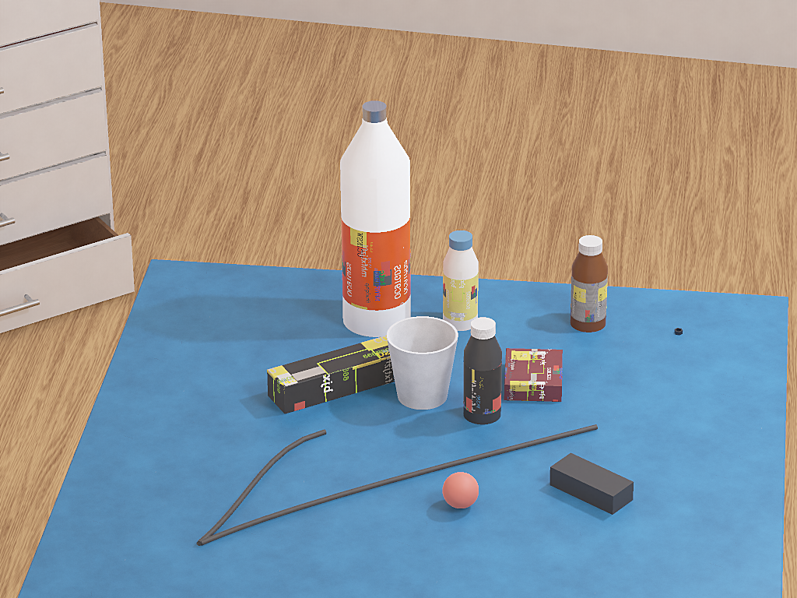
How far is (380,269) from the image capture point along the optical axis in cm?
368.0

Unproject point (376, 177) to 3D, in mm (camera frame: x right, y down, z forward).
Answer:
(-28, -151, 3612)

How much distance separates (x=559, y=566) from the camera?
3.303 meters

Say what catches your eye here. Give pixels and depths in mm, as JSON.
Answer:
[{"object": "block", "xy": [591, 483], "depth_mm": 3399}, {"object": "box", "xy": [331, 375], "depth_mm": 3584}]

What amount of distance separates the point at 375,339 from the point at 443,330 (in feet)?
0.331

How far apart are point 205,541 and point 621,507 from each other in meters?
0.490

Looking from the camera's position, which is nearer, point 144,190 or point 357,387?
point 357,387

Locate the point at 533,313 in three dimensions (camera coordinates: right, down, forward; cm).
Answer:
(17.6, 1.9, 378.0)

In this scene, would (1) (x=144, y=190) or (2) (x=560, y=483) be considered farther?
(1) (x=144, y=190)

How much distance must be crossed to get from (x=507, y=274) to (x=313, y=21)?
1.167 m

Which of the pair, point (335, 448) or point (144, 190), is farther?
point (144, 190)

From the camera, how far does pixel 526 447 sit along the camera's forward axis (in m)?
3.509

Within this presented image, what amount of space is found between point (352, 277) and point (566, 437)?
1.212 ft

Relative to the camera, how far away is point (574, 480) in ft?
11.188

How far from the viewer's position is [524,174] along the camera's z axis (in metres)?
5.777

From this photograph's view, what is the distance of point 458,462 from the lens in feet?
11.404

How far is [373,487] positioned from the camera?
3.435 m

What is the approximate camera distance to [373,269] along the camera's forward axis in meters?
3.679
